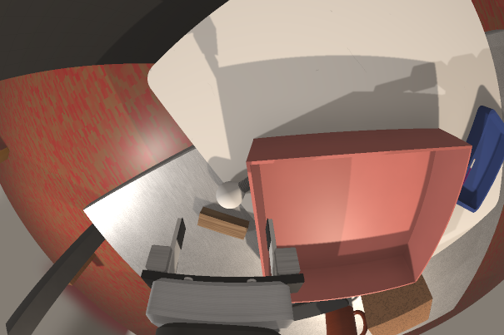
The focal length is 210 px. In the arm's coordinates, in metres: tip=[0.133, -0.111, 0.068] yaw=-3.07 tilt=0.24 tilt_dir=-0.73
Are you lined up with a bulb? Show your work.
Bulb: pixel (232, 193)
Going straight down, the gripper lands at: (243, 168)
Gap right in the picture: about -0.008 m
Gap up in the picture: about -0.017 m
Picture right, in the arm's axes = (cos(yaw), sin(yaw)) = (cos(-3.07), sin(-3.07)) = (-0.997, -0.072)
Picture up, in the arm's axes = (-sin(yaw), cos(yaw)) = (0.072, -0.997)
Move = gap right * picture right + gap up * picture up = -0.008 * (-0.997, -0.072) + (-0.017) * (0.072, -0.997) = (0.007, 0.018) m
Target = tip + move = (0.133, -0.111) + (0.007, 0.018) = (0.140, -0.093) m
Length of the move = sqrt(0.007^2 + 0.018^2) = 0.019 m
Lined up (within 0.02 m)? 0.019 < 0.02, so yes
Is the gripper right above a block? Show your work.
Block: pixel (222, 223)
Going straight down, the gripper lands at: (243, 168)
Gap right in the picture: about -0.024 m
Gap up in the picture: about -0.073 m
Picture right, in the arm's axes = (cos(yaw), sin(yaw)) = (cos(-3.07), sin(-3.07)) = (-0.997, -0.072)
Picture up, in the arm's axes = (-sin(yaw), cos(yaw)) = (0.072, -0.997)
Move = gap right * picture right + gap up * picture up = -0.024 * (-0.997, -0.072) + (-0.073) * (0.072, -0.997) = (0.019, 0.075) m
Target = tip + move = (0.133, -0.111) + (0.019, 0.075) = (0.152, -0.036) m
Length of the move = sqrt(0.019^2 + 0.075^2) = 0.077 m
Lined up (within 0.02 m)? 0.077 >= 0.02, so no
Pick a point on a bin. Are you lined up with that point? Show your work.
Bin: pixel (356, 204)
Going straight down, the gripper lands at: (243, 168)
Gap right in the picture: about 0.144 m
Gap up in the picture: about -0.038 m
Picture right, in the arm's axes = (cos(yaw), sin(yaw)) = (cos(-3.07), sin(-3.07)) = (-0.997, -0.072)
Picture up, in the arm's axes = (-sin(yaw), cos(yaw)) = (0.072, -0.997)
Move = gap right * picture right + gap up * picture up = 0.144 * (-0.997, -0.072) + (-0.038) * (0.072, -0.997) = (-0.146, 0.028) m
Target = tip + move = (0.133, -0.111) + (-0.146, 0.028) = (-0.013, -0.083) m
Length of the move = sqrt((-0.146)^2 + 0.028^2) = 0.149 m
Lined up (within 0.02 m)? 0.149 >= 0.02, so no
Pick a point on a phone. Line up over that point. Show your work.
Phone: pixel (316, 307)
Going straight down, the gripper lands at: (243, 168)
Gap right in the picture: about 0.156 m
Gap up in the picture: about -0.298 m
Picture right, in the arm's axes = (cos(yaw), sin(yaw)) = (cos(-3.07), sin(-3.07)) = (-0.997, -0.072)
Picture up, in the arm's axes = (-sin(yaw), cos(yaw)) = (0.072, -0.997)
Move = gap right * picture right + gap up * picture up = 0.156 * (-0.997, -0.072) + (-0.298) * (0.072, -0.997) = (-0.177, 0.286) m
Target = tip + move = (0.133, -0.111) + (-0.177, 0.286) = (-0.044, 0.175) m
Length of the move = sqrt((-0.177)^2 + 0.286^2) = 0.336 m
Already lined up (within 0.02 m)? 0.336 >= 0.02, so no
